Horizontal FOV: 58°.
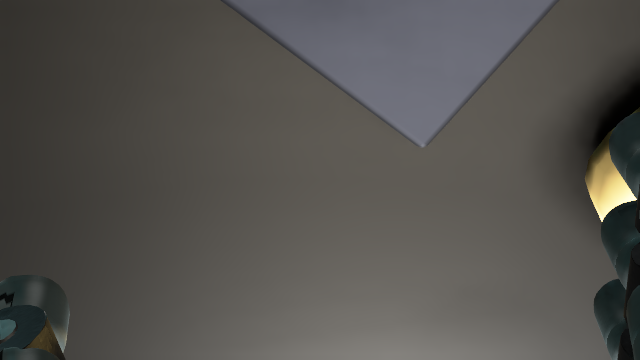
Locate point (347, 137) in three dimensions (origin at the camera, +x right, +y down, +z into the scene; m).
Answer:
(0.018, -0.028, 0.384)

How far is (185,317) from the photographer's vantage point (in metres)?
0.447

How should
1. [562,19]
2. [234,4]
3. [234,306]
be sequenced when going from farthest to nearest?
[234,306] > [562,19] > [234,4]

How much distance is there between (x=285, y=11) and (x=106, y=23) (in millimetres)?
111

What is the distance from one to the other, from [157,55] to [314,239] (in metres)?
0.166

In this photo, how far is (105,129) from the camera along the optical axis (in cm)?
37.8

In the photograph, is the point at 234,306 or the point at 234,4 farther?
the point at 234,306

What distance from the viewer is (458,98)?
0.355m

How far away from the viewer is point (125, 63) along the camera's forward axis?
35.9 centimetres

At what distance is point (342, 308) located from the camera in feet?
1.467

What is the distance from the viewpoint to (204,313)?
44.6cm

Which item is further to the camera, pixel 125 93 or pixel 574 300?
pixel 574 300

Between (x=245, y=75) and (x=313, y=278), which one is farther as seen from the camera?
(x=313, y=278)

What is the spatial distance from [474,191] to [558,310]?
13.2cm

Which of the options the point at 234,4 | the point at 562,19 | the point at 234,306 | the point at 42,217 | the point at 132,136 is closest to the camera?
the point at 234,4

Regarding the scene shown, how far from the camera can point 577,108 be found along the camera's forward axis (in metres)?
0.379

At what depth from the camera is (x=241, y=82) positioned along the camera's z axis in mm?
366

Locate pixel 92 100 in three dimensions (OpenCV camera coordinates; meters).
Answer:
(-0.146, -0.051, 0.369)

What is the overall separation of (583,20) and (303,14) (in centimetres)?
17.3

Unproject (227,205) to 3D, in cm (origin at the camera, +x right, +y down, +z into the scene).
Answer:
(-6.5, 1.8, 40.5)

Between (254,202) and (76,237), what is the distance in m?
0.132

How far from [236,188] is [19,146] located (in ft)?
0.476

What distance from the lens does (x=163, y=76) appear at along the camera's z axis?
1.192 feet
